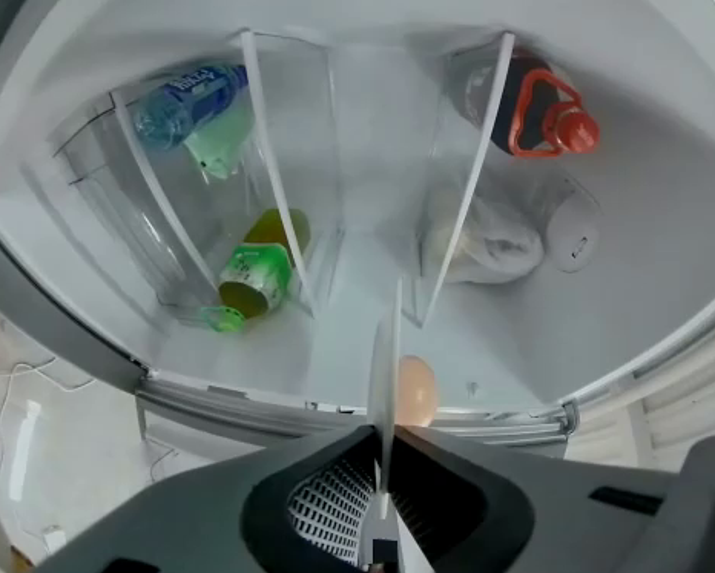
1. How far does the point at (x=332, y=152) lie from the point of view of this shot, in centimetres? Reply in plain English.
The distance from the camera to the point at (x=332, y=152) is 46.1cm.
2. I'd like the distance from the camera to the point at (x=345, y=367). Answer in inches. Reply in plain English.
Relative to the camera, the point at (x=345, y=367) sits at a depth of 14.4in.
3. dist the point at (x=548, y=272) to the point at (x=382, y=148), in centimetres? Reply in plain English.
The distance separating the point at (x=548, y=272) and the point at (x=382, y=148) is roughly 39.3cm.
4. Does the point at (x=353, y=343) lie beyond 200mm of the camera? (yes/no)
Yes
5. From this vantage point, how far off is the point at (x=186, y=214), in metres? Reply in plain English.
The camera sees the point at (x=186, y=214) at a depth of 0.472m.
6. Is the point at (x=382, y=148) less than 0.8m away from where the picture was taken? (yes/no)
Yes
